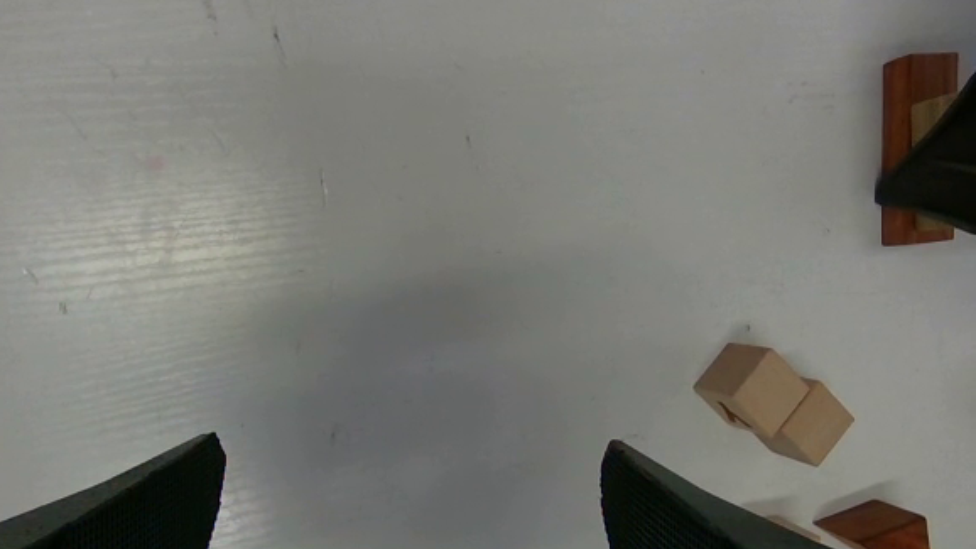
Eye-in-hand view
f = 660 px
Camera view: the lined cube at (752,389) left or right of the gripper? Reply in plain English. Hmm, right.
how much further does the gripper need to advance to be level with the lined cube at (752,389)
No need to be exact. Reply in plain English. Still 10 centimeters.
